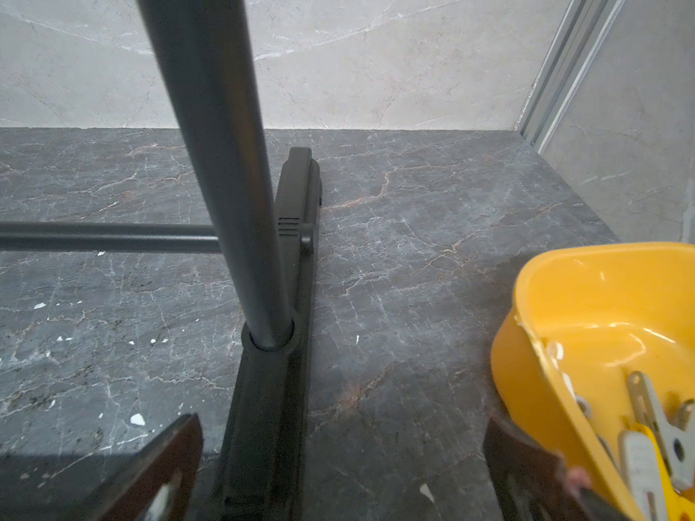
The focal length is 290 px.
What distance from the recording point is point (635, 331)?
20.3 cm

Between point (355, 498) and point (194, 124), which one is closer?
point (194, 124)

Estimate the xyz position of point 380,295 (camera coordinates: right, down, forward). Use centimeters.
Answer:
(2.5, 2.5, 22.3)

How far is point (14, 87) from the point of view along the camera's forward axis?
1.170 feet

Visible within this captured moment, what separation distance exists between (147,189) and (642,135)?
0.53 metres

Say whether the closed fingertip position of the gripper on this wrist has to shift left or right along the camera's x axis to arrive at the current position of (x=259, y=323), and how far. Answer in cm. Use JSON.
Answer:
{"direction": "left", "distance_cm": 4.1}

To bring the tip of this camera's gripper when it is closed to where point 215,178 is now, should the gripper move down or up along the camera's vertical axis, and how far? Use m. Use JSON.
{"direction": "up", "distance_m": 0.072}

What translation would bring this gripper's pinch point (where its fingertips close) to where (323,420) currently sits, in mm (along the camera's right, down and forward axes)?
(-14, 34, 70)

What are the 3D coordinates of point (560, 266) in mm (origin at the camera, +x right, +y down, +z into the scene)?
(123, 3, 168)

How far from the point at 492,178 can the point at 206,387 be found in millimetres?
341

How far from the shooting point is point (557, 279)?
17.4 cm

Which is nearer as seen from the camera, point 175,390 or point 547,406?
point 547,406

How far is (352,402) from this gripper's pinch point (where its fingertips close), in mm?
82

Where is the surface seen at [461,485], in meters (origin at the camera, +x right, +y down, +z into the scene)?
(0.059, 0.109, 0.151)

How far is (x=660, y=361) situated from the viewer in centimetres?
19.2

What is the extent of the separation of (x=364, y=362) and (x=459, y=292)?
0.314ft

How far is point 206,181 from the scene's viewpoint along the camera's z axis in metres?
0.08

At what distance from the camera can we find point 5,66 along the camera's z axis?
34.3cm

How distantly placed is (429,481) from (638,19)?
1.530 feet

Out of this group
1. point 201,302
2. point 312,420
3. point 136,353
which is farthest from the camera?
point 201,302

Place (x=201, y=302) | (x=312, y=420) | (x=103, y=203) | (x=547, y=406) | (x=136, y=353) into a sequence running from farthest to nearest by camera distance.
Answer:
1. (x=103, y=203)
2. (x=201, y=302)
3. (x=136, y=353)
4. (x=312, y=420)
5. (x=547, y=406)

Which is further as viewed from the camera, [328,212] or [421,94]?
[421,94]

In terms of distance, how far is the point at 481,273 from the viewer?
9.58 inches

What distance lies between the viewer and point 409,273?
0.24 m

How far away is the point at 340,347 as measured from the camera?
19.5 cm

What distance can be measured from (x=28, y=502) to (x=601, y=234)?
0.45m

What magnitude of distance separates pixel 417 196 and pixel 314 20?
8.88 inches
